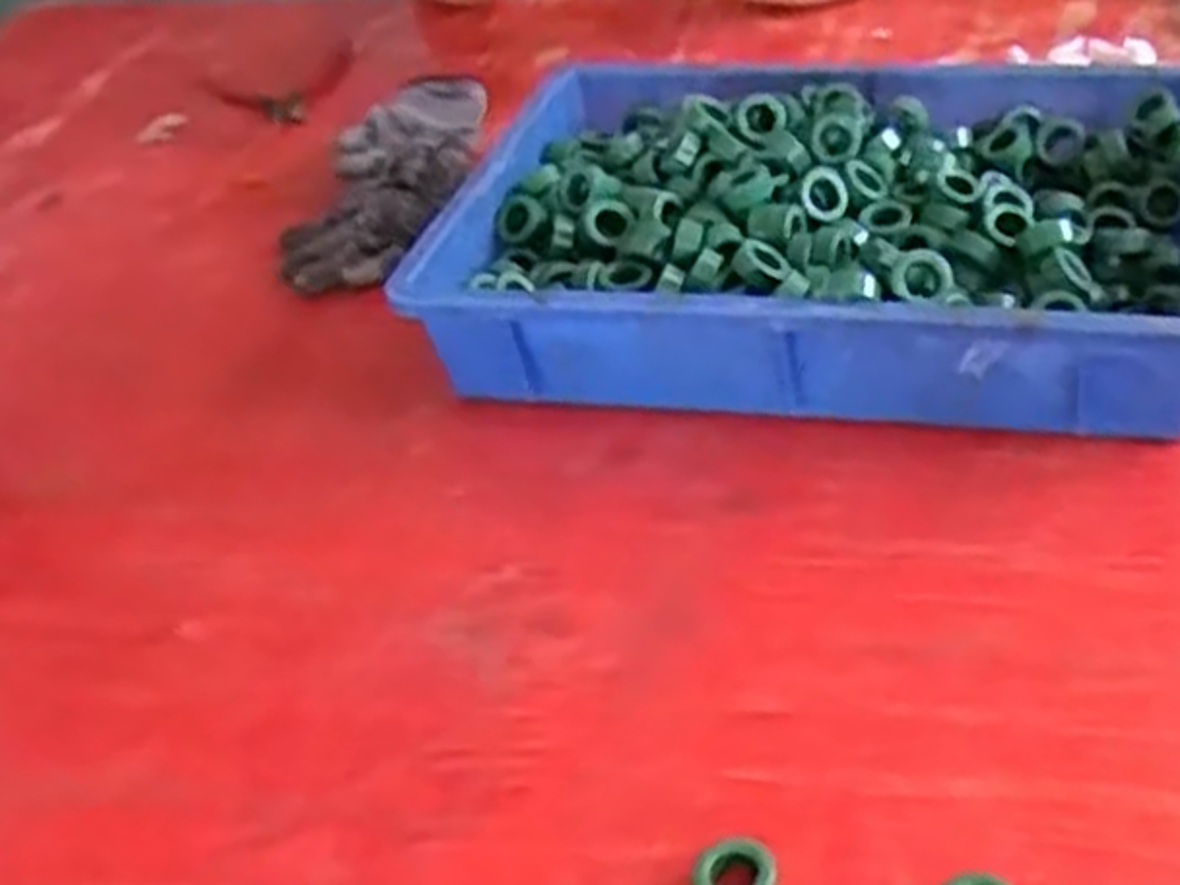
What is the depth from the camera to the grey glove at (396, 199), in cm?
98.8
